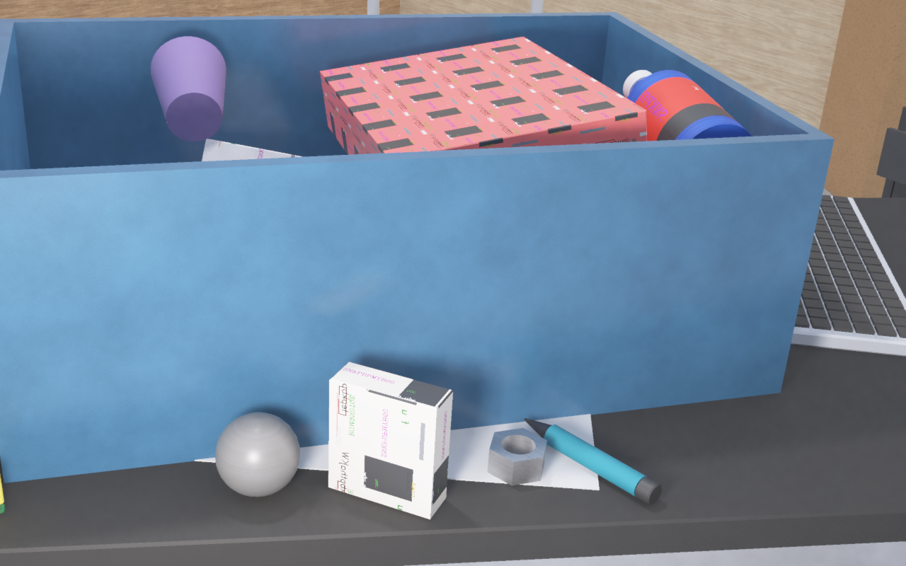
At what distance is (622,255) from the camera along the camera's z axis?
84.1cm

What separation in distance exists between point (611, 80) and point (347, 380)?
56.0 cm

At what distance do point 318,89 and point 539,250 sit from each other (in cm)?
39.7

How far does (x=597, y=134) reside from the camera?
2.819 feet

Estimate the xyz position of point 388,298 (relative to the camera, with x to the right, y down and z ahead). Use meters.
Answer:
(-0.045, 0.011, 0.801)

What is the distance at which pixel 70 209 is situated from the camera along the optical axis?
2.326 ft

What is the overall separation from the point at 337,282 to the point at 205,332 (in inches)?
3.74

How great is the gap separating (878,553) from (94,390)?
1596 mm

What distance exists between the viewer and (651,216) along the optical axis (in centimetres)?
83.3

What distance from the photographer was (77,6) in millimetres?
4245

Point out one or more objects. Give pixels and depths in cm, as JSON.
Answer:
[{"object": "marker", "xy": [598, 461], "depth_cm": 81.7}, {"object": "nut", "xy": [517, 456], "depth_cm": 80.4}]

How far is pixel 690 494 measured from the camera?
2.664 feet

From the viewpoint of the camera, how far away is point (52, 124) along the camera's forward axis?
1065 millimetres

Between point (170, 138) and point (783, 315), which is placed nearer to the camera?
point (783, 315)

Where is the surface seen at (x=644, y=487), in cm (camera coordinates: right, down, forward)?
(13.2, 14.1, 79.1)

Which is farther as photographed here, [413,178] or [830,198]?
[830,198]

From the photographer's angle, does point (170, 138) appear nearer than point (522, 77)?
No

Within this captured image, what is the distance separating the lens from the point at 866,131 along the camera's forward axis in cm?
331.5
